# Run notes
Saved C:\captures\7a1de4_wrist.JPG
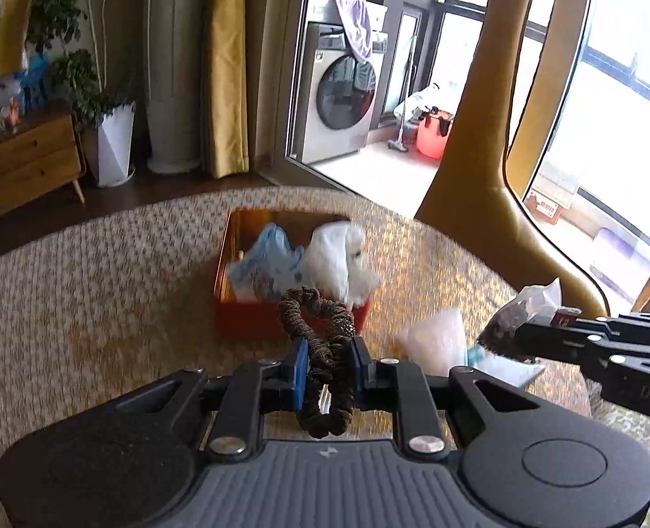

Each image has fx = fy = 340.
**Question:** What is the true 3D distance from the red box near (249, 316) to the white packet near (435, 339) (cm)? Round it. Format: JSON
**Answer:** {"answer_cm": 22}

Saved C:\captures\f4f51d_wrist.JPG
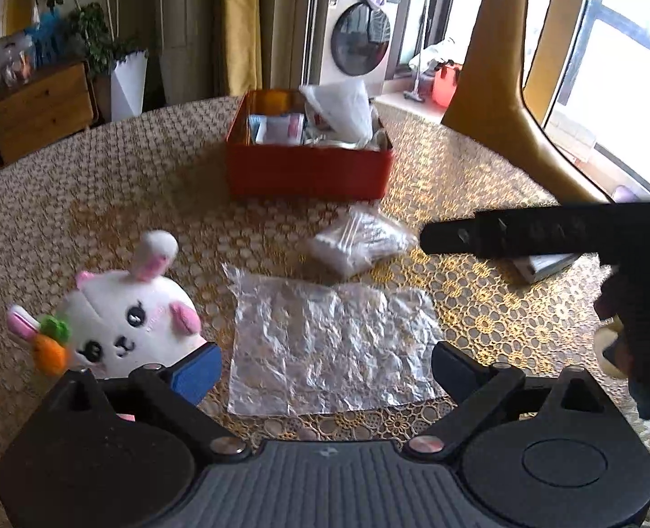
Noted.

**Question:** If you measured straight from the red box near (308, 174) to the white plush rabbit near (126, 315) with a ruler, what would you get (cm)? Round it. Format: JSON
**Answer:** {"answer_cm": 24}

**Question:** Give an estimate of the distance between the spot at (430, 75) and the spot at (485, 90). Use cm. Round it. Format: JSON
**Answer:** {"answer_cm": 180}

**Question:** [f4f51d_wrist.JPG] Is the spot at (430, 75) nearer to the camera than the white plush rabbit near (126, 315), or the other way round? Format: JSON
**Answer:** {"answer": "white plush rabbit near (126, 315)"}

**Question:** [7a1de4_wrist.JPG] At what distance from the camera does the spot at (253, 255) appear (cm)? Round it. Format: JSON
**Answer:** {"answer_cm": 41}

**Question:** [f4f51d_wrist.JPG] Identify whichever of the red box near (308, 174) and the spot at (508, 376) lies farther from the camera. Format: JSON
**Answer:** {"answer": "red box near (308, 174)"}

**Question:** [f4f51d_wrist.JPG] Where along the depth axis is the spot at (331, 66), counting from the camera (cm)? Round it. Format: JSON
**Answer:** {"answer_cm": 160}

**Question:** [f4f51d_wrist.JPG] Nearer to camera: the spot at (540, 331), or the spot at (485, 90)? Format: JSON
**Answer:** {"answer": "spot at (540, 331)"}

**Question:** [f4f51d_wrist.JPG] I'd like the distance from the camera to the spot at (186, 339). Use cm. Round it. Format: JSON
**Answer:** {"answer_cm": 18}

